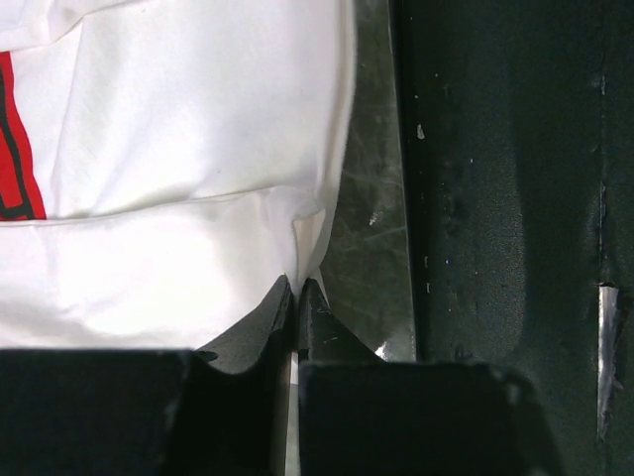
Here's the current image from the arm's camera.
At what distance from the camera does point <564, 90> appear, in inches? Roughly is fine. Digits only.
5
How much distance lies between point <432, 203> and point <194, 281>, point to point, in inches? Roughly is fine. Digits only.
5
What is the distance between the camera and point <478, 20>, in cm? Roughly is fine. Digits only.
14
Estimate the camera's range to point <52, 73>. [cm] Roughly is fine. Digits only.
21
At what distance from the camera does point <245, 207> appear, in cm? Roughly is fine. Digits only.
18
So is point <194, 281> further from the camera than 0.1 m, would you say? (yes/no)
Yes
